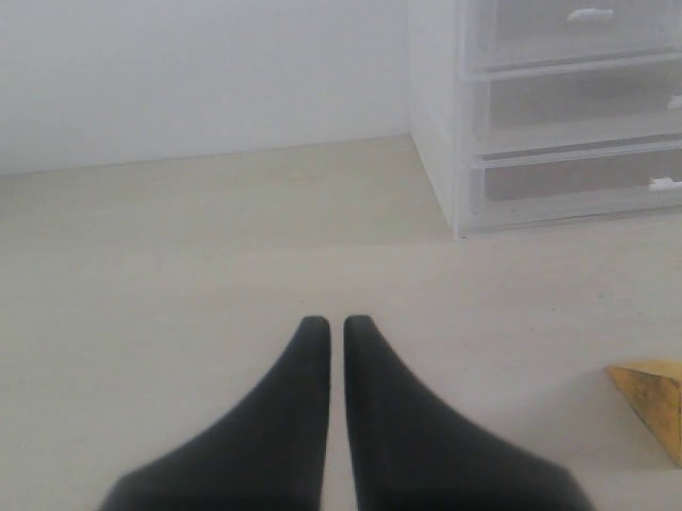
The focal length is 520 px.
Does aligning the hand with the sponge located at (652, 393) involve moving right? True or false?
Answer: True.
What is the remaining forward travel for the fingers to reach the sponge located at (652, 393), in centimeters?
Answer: 13.8 cm.
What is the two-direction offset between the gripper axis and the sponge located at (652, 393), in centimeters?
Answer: 16.9 cm right, then 11.1 cm down.
